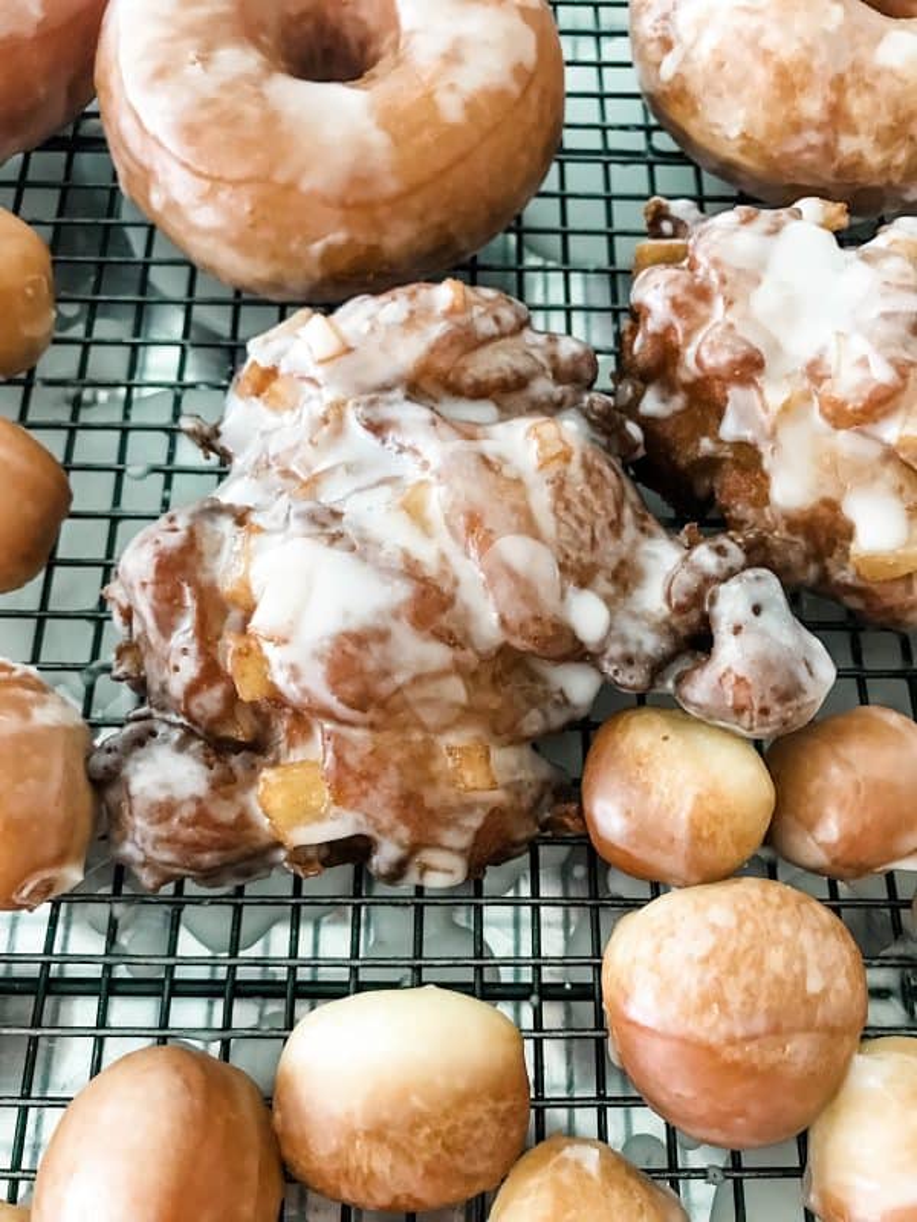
For a two-finger grasp, how wide is the diced apple chunk at x=294, y=798?

Roughly 13 millimeters

From where this photo was taken, how far away is the diced apple chunk at x=294, y=798?

Roughly 365 millimeters

